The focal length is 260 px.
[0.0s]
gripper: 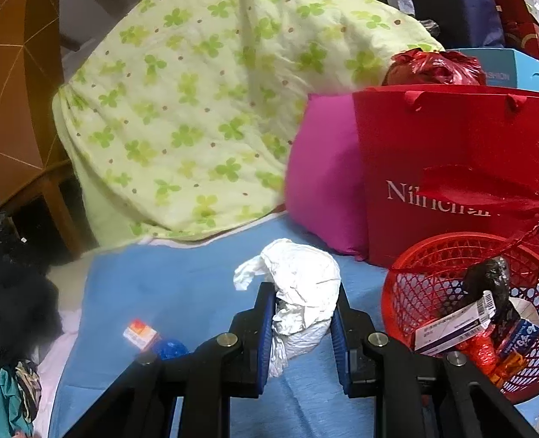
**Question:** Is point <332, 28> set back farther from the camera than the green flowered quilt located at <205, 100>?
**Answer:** No.

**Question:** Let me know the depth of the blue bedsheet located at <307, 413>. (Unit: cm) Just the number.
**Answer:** 26.1

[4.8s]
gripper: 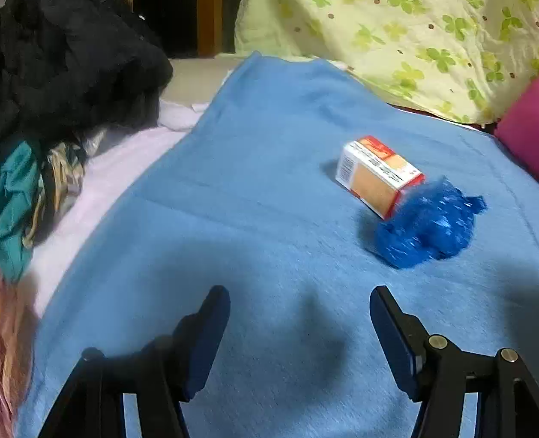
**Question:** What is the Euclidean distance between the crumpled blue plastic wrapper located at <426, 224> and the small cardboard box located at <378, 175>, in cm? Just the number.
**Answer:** 7.7

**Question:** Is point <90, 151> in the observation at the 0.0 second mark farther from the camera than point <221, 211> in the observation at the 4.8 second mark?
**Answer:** Yes.

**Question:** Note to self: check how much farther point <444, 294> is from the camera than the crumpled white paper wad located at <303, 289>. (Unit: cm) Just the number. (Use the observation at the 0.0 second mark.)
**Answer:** 20.5

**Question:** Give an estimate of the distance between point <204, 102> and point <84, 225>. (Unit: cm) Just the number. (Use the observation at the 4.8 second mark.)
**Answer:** 35.1

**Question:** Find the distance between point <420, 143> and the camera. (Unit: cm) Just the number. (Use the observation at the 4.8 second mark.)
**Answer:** 38.8

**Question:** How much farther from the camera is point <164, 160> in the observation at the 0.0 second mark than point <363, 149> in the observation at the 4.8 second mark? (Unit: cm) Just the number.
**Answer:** 71.4

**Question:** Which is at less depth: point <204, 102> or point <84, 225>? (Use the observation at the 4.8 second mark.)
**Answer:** point <84, 225>

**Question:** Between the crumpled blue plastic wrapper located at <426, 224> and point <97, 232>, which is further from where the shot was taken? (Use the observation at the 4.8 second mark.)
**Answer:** point <97, 232>

